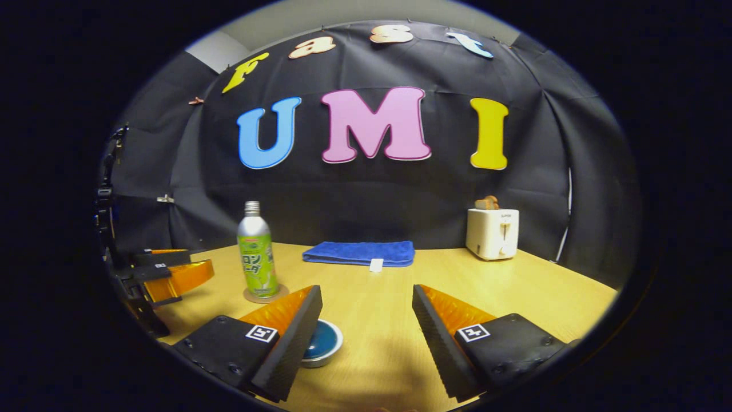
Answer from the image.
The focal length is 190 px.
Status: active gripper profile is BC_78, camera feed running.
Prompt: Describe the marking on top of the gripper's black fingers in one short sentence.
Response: Each finger has a square black-and-white marker on it.

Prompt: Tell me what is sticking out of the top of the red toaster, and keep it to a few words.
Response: The toaster is white; something brown, like bread.

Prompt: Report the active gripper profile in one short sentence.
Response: The active gripper profile is BC_78.

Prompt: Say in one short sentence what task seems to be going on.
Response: A gripper seems to be getting ready to handle items on a tabletop, though the exact task isn't clear.

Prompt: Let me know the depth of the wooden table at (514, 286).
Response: Approximately 27.0 cm.

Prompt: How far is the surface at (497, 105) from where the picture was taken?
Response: Approximately 45.6 cm.

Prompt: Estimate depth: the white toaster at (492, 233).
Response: Approximately 44.0 cm.

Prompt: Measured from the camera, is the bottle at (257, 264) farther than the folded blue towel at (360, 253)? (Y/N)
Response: N.

